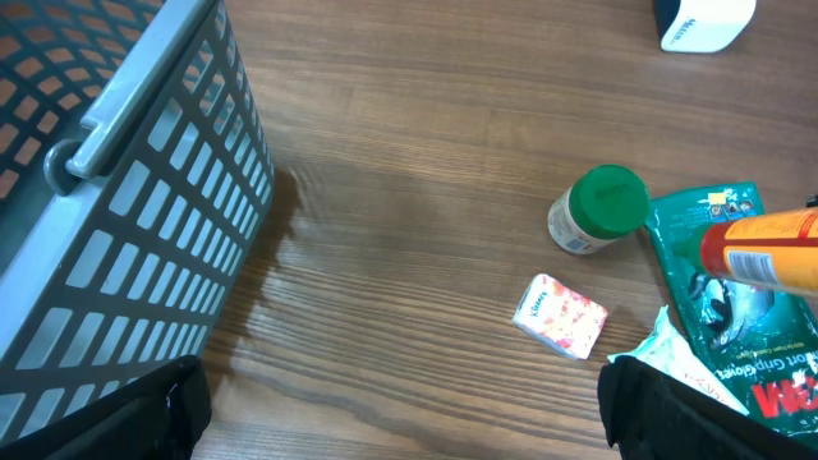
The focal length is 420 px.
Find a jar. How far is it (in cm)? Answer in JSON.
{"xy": [597, 212], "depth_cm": 36.9}
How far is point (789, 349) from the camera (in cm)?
40.2
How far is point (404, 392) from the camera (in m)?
0.40
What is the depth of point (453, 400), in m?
0.39
